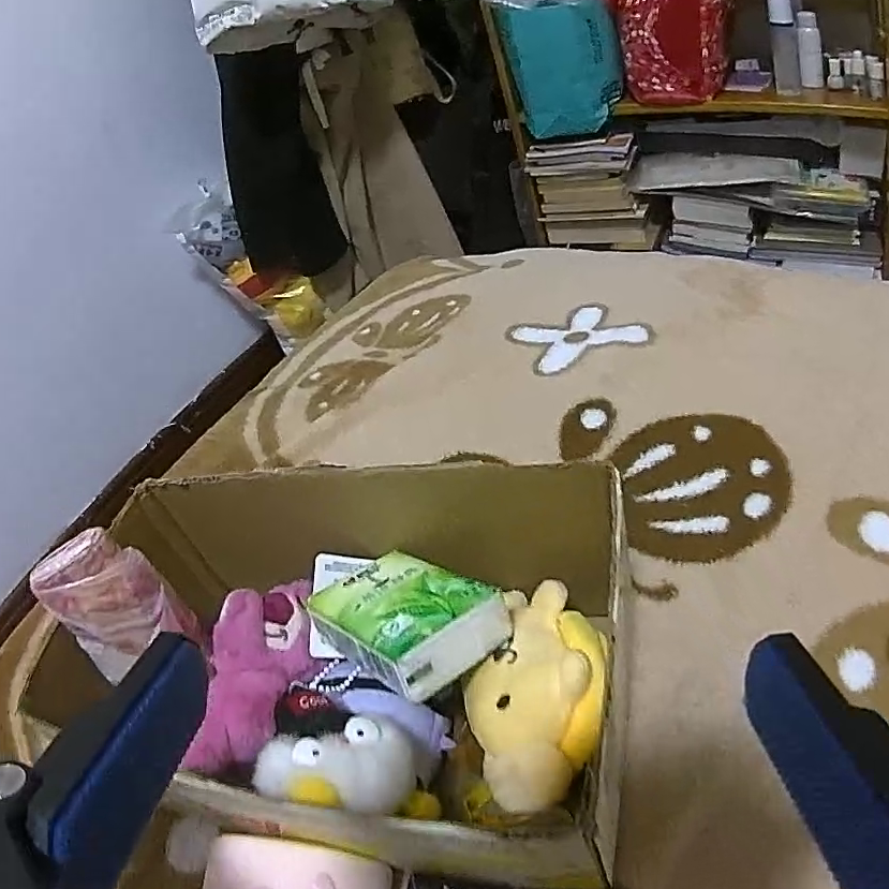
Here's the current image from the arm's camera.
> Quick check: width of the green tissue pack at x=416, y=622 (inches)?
Roughly 2.2 inches.
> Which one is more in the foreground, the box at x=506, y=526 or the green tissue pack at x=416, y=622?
The green tissue pack.
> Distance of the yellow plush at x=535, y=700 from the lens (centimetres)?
Roughly 22.9 centimetres.
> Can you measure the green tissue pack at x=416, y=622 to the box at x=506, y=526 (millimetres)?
Roughly 63 millimetres.
